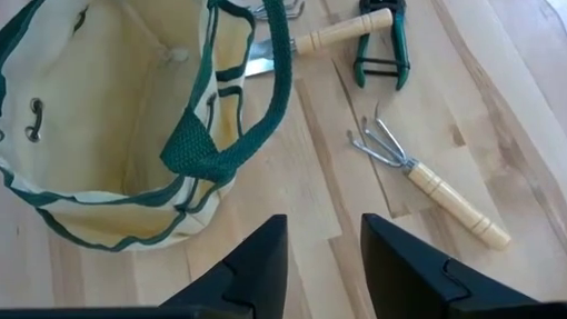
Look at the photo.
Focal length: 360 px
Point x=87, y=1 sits 10.0 in from the camera.
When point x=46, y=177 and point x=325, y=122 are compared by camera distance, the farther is point x=325, y=122.
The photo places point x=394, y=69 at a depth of 13.8 in.
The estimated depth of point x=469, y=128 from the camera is 12.8 in.
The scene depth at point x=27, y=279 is 12.4 in.
